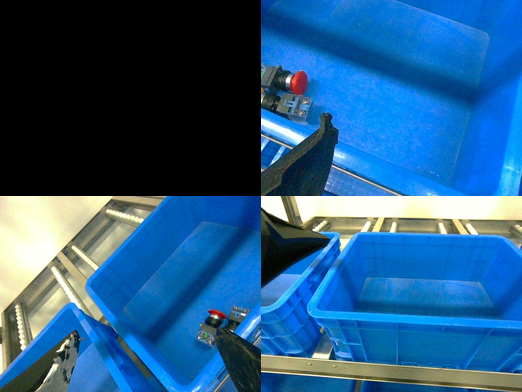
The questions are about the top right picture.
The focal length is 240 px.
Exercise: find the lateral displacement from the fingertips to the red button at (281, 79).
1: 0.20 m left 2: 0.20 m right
1: 0.20 m left
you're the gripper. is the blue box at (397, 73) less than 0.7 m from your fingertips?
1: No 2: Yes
2: Yes
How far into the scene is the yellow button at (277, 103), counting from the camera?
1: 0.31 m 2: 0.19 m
1: 0.31 m
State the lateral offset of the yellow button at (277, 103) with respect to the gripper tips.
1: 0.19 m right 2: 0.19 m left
2: 0.19 m left
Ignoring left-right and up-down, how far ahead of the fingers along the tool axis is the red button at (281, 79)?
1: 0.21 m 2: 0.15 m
1: 0.21 m
